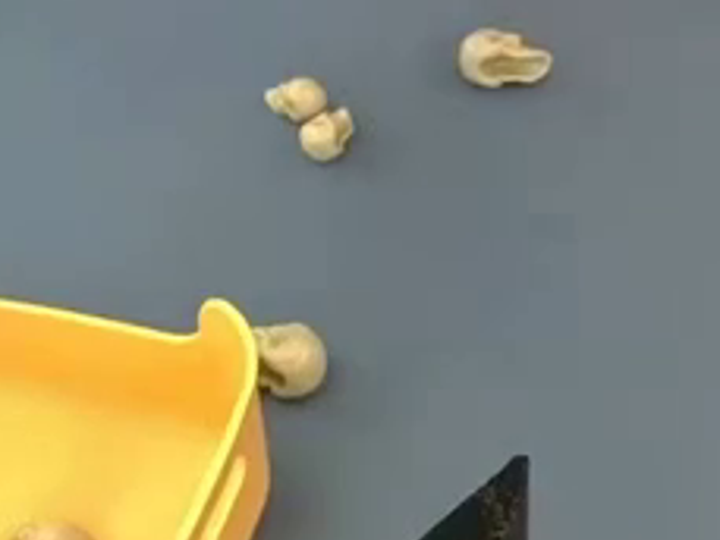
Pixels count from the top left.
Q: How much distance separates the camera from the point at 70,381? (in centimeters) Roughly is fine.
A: About 31 centimeters from the camera.
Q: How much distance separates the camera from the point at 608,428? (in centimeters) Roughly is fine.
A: About 29 centimeters from the camera.
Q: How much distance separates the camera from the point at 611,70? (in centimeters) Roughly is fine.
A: About 39 centimeters from the camera.
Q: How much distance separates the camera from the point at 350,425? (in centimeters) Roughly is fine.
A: About 31 centimeters from the camera.
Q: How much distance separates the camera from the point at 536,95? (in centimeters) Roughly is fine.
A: About 39 centimeters from the camera.
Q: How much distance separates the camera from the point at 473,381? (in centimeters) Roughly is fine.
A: About 31 centimeters from the camera.
